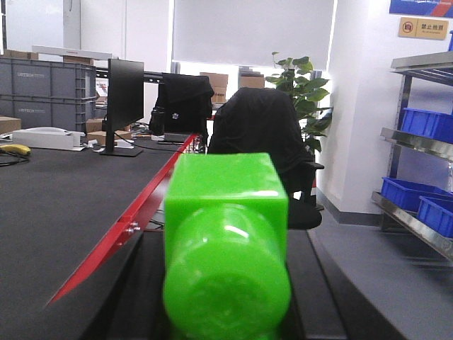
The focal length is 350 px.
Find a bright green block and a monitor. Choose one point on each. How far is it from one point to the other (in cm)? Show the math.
Bright green block: at (227, 290), depth ≈ 7.6 cm
Monitor: at (124, 97), depth ≈ 164.5 cm
Difference in the image plane ≈ 52.5 cm
Depth difference = 164.5 - 7.6 = 156.9 cm
Straight-line distance = √(difference in the image plane² + depth difference²) = √(52.5² + 156.9²) = 165.5 cm
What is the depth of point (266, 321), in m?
0.08
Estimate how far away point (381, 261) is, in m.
2.39
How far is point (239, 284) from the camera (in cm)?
7.6
